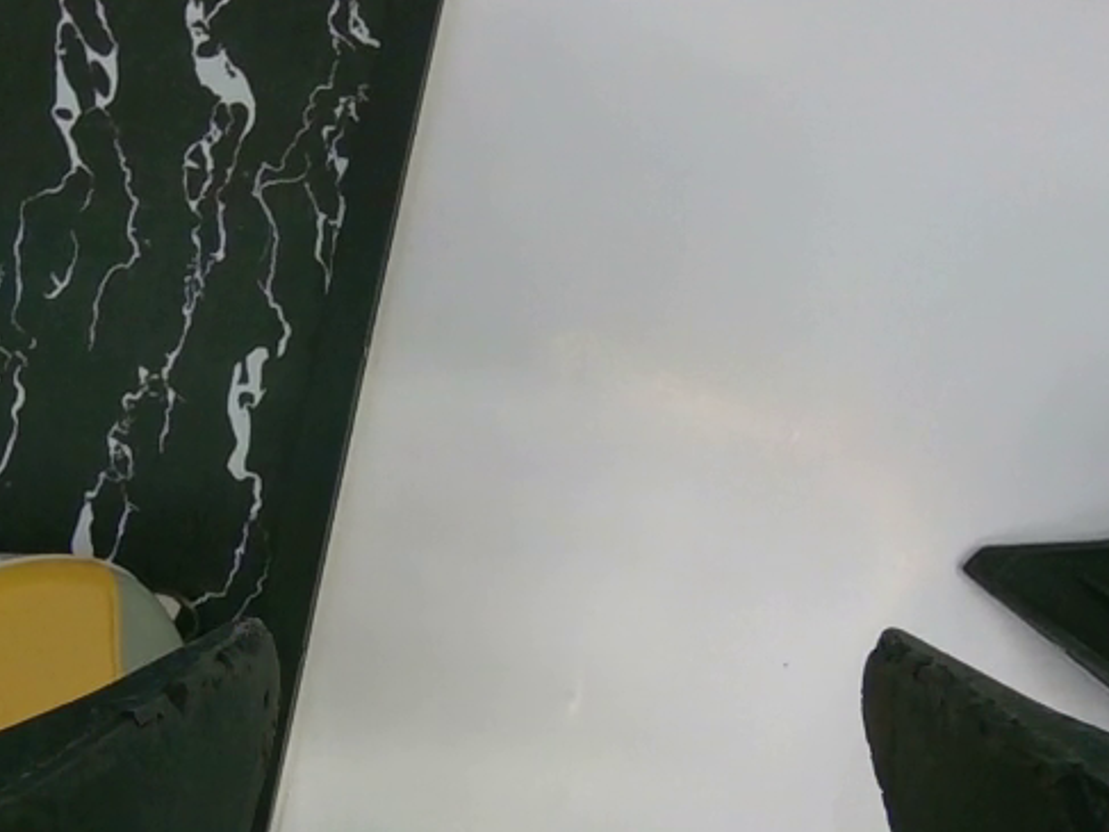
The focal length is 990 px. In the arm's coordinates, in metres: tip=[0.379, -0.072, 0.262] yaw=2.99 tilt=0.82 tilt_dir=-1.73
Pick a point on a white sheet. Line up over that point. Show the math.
White sheet: pixel (811, 245)
Where the gripper would land: (572, 538)
Gap right in the image: about 0.091 m
Gap up in the image: about 0.111 m
Image right, in the arm's axes = (cos(yaw), sin(yaw)) = (cos(2.99), sin(2.99)) = (-0.989, 0.151)
Image up, in the arm's axes = (-sin(yaw), cos(yaw)) = (-0.151, -0.989)
Move = gap right * image right + gap up * image up = 0.091 * (-0.989, 0.151) + 0.111 * (-0.151, -0.989) = (-0.107, -0.096) m
New position = tip + move = (0.379, -0.072) + (-0.107, -0.096) = (0.272, -0.168) m
Distance to move = sqrt((-0.107)^2 + (-0.096)^2) = 0.144 m
Lined up before moving (within 0.02 m)? 0.144 >= 0.02, so no
